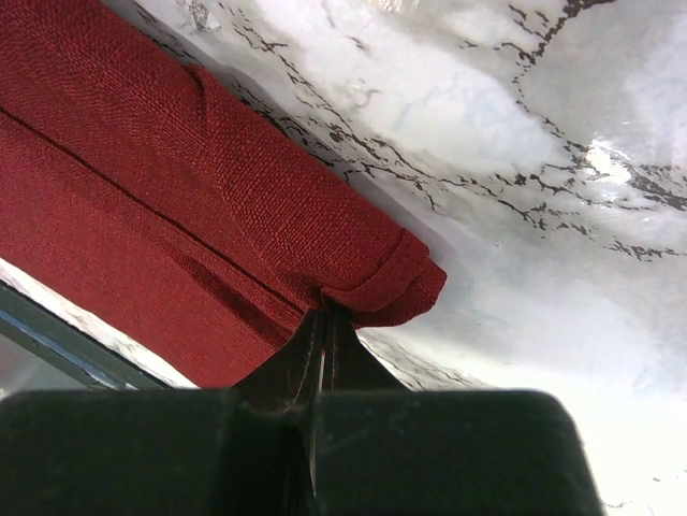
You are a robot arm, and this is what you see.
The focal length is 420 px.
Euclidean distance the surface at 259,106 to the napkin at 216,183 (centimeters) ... 2
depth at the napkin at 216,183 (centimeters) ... 10
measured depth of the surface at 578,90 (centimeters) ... 8
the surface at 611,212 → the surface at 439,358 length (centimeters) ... 8
